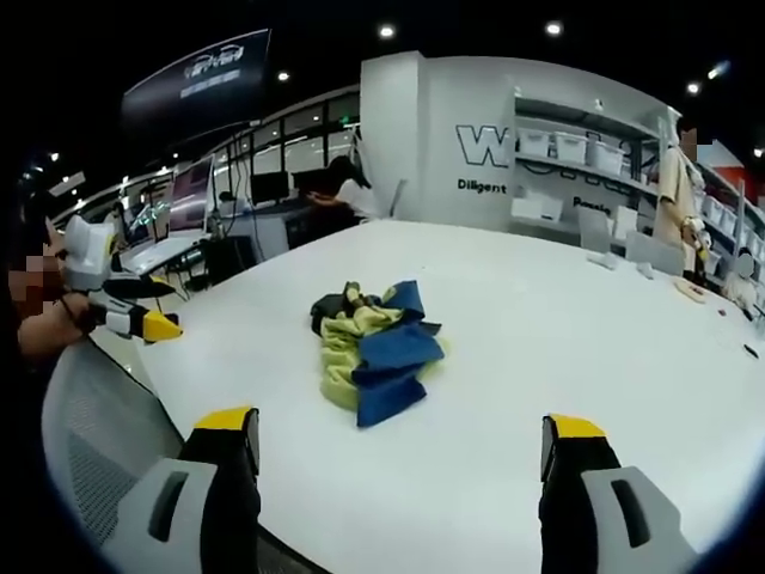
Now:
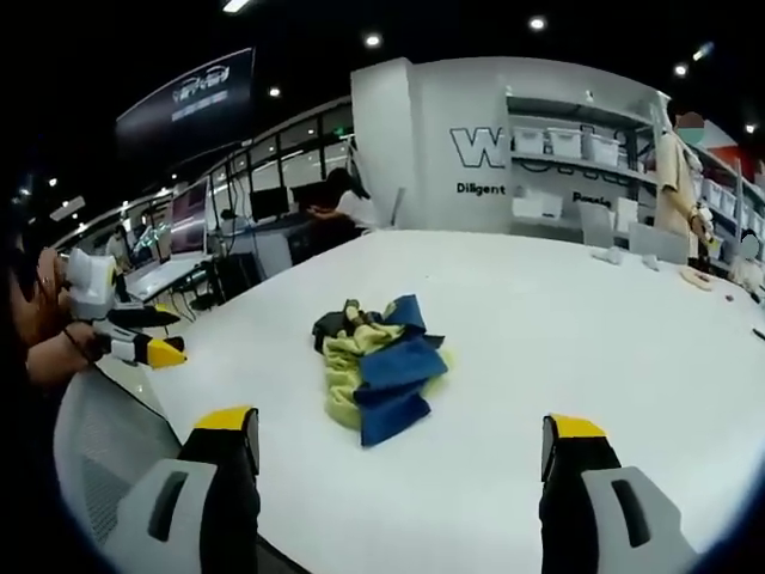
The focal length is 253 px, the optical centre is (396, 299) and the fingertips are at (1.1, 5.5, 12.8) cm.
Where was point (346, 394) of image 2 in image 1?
[343, 373]
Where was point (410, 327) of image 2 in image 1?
[409, 311]
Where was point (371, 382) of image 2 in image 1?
[369, 362]
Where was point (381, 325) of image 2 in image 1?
[381, 308]
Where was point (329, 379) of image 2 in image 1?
[326, 359]
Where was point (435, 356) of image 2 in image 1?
[432, 342]
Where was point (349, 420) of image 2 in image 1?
[346, 400]
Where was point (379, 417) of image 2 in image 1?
[376, 398]
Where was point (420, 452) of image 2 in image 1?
[415, 435]
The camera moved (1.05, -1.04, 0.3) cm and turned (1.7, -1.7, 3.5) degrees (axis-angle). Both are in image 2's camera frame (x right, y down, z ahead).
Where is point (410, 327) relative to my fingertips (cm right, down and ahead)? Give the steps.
In image 1: (409, 311)
Lens distortion: small
With the camera's turn undone = (409, 311) rotated by (-1.7, 1.7, -3.5) degrees = (418, 318)
Disparity in y = 318 − 327 = -9 px, too small to triangulate
Depth ≈ 31.8 cm
Right of the camera = (x − centre x) × depth / focal length = (410 − 396) × 31.8 / 253 = 1.8 cm
Down from the camera = (y − centre y) × depth / focal length = (327 − 299) × 31.8 / 253 = 3.5 cm
Offset = (right, down, depth) − fingertips = (1.8, 3.5, 31.8) − (1.1, 5.5, 12.8) = (0.7, -2.0, 19.0) cm
Between the fingers? no
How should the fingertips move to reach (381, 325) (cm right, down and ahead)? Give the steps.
In image 1: (381, 308)
Lens distortion: small
With the camera's turn undone = (381, 308) rotated by (-1.7, 1.7, -3.5) degrees = (389, 316)
Disparity in y = 316 − 325 = -9 px, too small to triangulate
Depth ≈ 32.9 cm
Right of the camera = (x − centre x) × depth / focal length = (381 − 396) × 32.9 / 253 = -2.0 cm
Down from the camera = (y − centre y) × depth / focal length = (325 − 299) × 32.9 / 253 = 3.4 cm
Offset = (right, down, depth) − fingertips = (-2.0, 3.4, 32.9) − (1.1, 5.5, 12.8) = (-3.1, -2.1, 20.1) cm
Between the fingers? no
